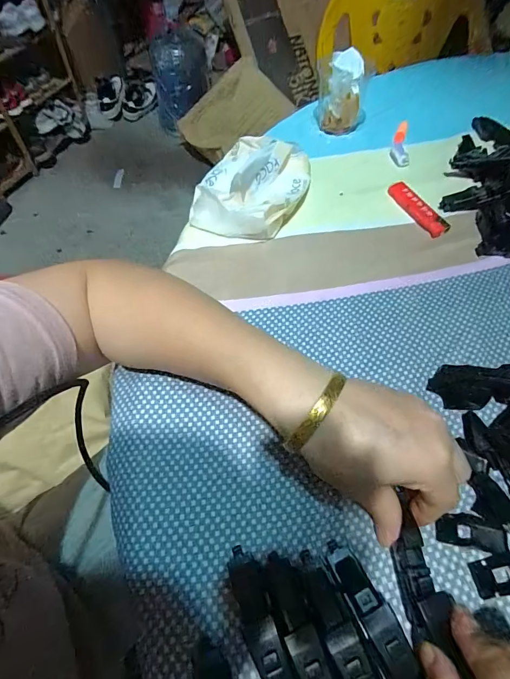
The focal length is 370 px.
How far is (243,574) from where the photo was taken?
0.226 m

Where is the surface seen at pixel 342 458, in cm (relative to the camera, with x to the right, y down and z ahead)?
(4.5, 6.1, 18.9)

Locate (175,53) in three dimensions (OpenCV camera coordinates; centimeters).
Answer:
(-42.8, -154.8, 198.2)

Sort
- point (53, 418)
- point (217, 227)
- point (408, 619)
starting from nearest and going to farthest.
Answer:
point (408, 619) → point (217, 227) → point (53, 418)

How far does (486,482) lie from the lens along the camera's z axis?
250mm

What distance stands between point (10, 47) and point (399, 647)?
2541 millimetres

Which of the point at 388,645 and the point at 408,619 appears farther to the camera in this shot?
the point at 408,619

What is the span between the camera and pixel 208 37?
2094 millimetres

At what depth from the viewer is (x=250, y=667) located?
0.672ft

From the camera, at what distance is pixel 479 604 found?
215 mm

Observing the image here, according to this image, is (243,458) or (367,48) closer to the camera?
(243,458)

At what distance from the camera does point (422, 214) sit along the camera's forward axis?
39.0 centimetres

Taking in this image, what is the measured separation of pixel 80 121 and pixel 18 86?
0.960 feet

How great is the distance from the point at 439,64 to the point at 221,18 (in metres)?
2.026

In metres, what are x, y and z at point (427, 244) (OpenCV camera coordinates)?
(0.180, -0.098, 0.381)

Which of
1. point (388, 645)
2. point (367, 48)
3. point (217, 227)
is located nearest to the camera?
point (388, 645)

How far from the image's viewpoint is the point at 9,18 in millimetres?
1673

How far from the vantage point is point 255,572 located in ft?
0.741

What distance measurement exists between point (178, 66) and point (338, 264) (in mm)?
2238

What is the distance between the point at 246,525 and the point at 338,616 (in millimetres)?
71

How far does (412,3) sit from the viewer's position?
114.5 centimetres

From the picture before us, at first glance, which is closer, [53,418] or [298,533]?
[298,533]

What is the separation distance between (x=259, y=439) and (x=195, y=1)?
2601mm
